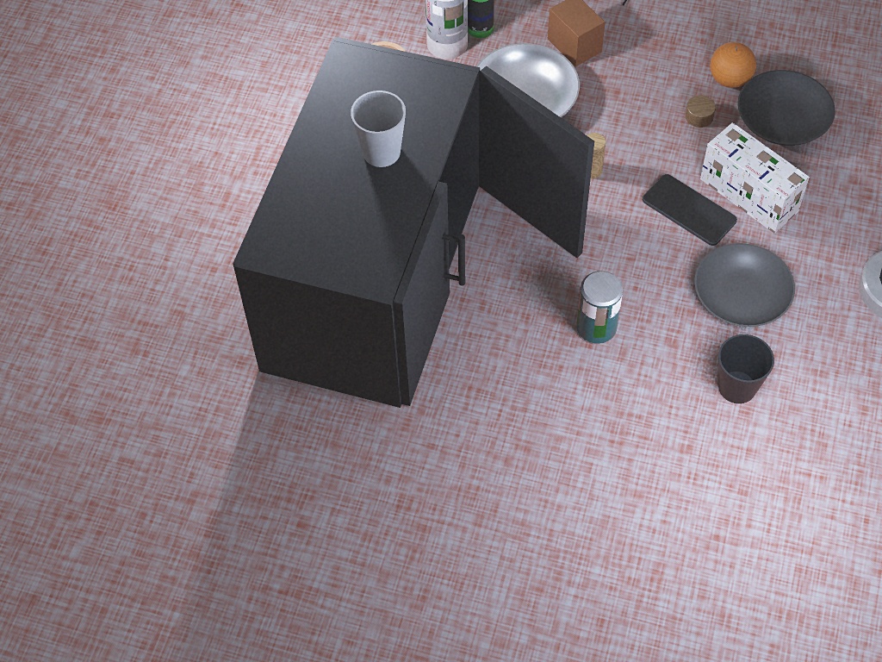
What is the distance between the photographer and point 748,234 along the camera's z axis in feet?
8.337

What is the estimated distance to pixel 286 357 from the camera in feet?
7.702

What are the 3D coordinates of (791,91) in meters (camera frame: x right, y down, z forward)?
(0.630, -0.429, 2.687)

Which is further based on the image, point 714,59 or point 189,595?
point 714,59

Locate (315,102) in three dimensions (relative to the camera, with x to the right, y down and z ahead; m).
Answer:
(-0.194, -0.354, 2.316)

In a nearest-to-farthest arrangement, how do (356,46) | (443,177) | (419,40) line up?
1. (356,46)
2. (443,177)
3. (419,40)

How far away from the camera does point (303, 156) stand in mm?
2261

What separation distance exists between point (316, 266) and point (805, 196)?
92.3 centimetres

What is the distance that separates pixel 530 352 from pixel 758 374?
0.364 meters

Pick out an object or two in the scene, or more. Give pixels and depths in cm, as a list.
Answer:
- phone (689, 209): 255.9 cm
- can (599, 307): 233.5 cm

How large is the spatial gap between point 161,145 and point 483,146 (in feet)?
1.948

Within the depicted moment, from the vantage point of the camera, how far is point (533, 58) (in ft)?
8.934

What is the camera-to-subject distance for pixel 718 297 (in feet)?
8.105

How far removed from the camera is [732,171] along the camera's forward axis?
2.515 metres

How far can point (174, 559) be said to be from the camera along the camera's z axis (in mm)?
2250

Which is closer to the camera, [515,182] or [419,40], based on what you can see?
[515,182]

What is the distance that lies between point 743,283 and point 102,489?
3.578ft

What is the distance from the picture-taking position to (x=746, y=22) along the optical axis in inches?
109.87
